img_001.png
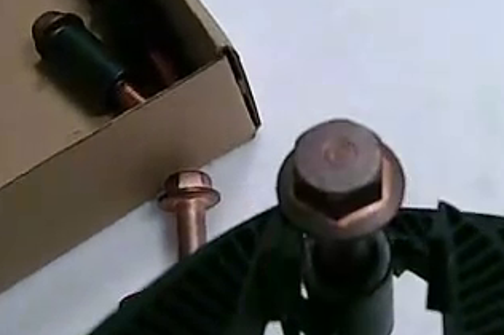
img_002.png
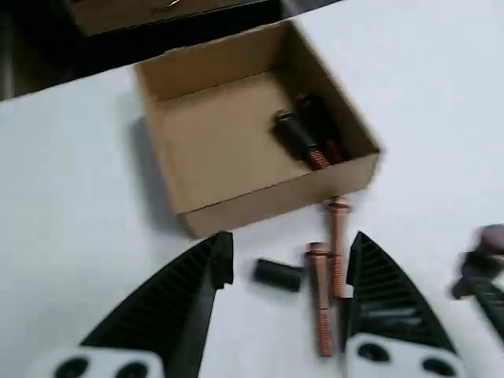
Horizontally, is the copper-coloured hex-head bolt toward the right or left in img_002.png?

Right

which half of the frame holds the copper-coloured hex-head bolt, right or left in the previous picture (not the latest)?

Right

